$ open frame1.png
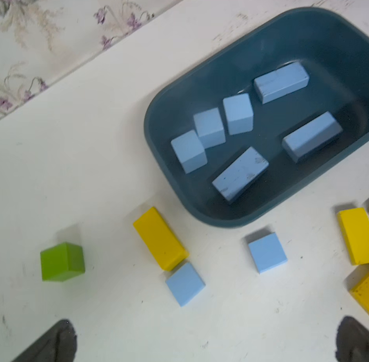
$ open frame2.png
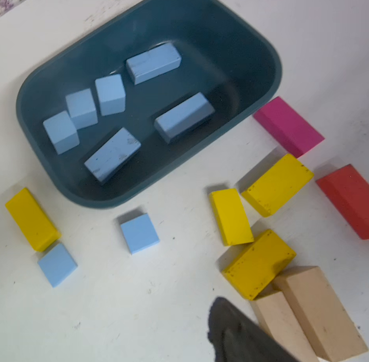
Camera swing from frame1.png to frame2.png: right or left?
right
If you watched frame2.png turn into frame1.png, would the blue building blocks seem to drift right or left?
right
